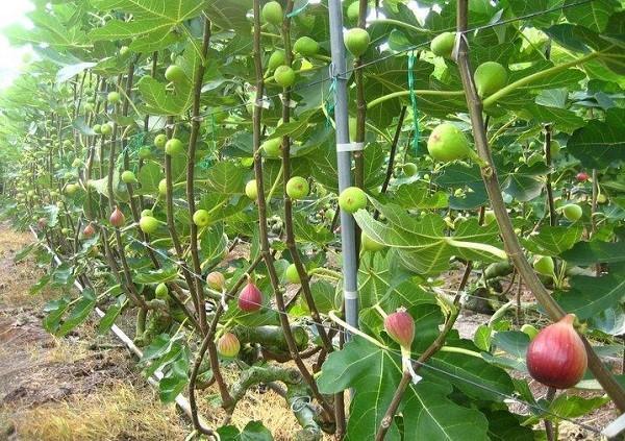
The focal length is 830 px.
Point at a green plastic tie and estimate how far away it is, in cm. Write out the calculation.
Location: (414, 101)
Endpoints: (410, 52), (417, 154)
Size in pixels = sqrt((417 - 410)^2 + (154 - 52)^2) = 102 px
Physical size ≈ 12.5 cm
Distance from the camera = focal length * physical size / size in pixels = 830 * 12.5 / 102 = 101.7 cm
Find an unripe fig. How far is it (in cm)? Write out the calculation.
Location: (557, 354)
Endpoints: (552, 387), (567, 314)
Size in pixels = sqrt((567 - 552)^2 + (387 - 314)^2) = 75 px
Physical size ≈ 7.0 cm
Distance from the camera = focal length * physical size / size in pixels = 830 * 7.0 / 75 = 77.5 cm
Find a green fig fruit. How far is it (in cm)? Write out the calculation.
Location: (448, 144)
Endpoints: (429, 137), (470, 151)
Size in pixels = sqrt((470 - 429)^2 + (151 - 137)^2) = 43 px
Physical size ≈ 4.4 cm
Distance from the camera = focal length * physical size / size in pixels = 830 * 4.4 / 43 = 84.9 cm
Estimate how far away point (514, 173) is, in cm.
140.9
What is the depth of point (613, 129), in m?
1.028
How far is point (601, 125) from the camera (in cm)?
103.3
